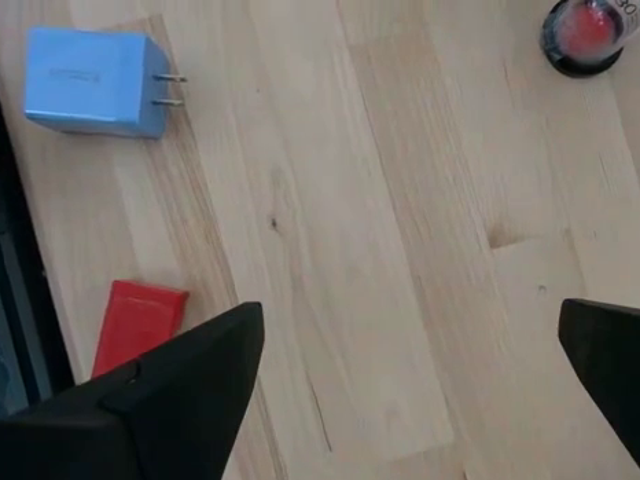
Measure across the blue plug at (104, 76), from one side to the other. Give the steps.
True size ≈ 4.8 cm
Edge pixels: (101, 133), (108, 33)
Apparent size = √((108 − 101)² + (133 − 33)²) = 100 px
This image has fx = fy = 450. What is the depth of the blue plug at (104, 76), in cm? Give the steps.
Distance from the camera = focal length × true size ÷ apparent size = 450 × 4.8 ÷ 100 = 21.6 cm
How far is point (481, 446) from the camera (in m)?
0.25
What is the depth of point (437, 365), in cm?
24.6
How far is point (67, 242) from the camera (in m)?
0.24
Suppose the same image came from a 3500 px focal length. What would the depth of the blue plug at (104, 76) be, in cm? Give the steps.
Distance from the camera = focal length × true size ÷ apparent size = 3500 × 4.8 ÷ 100 = 168.0 cm
